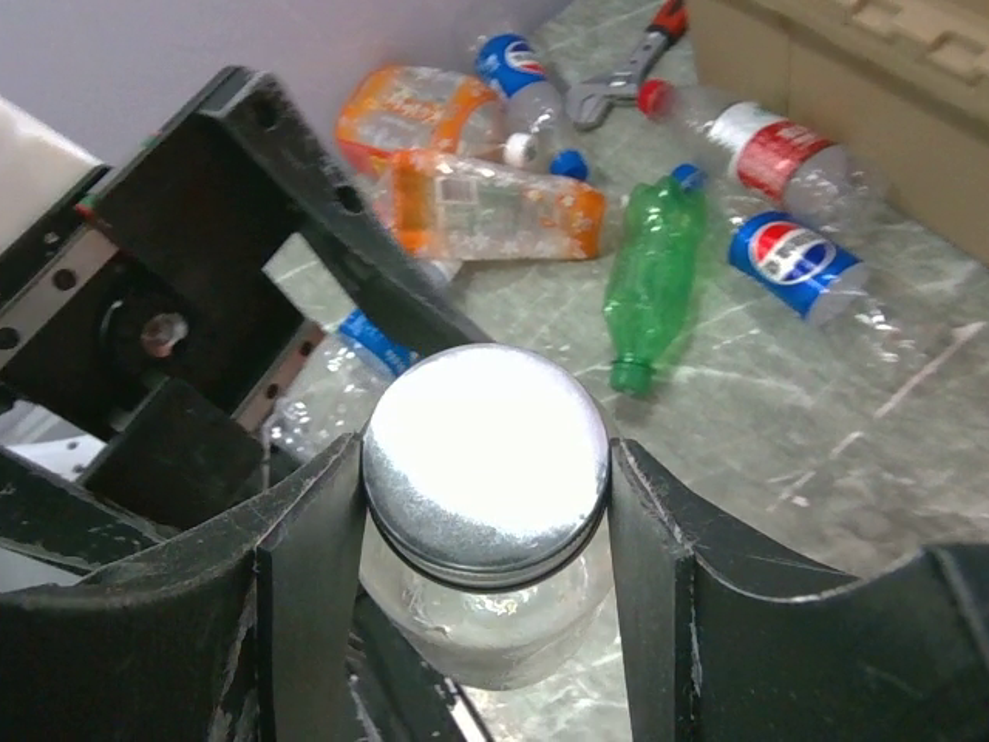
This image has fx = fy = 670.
Camera-to-bottle @ (x=651, y=279) range?
A. 24.0 cm
B. 48.1 cm
B. 48.1 cm
How about the bottle @ (x=651, y=279), does it exceed 10 cm across?
A. Yes
B. No
B. No
In the real world, how long is the bottle @ (x=651, y=279)?
A. 8.7 cm
B. 16.4 cm
C. 31.0 cm
B. 16.4 cm
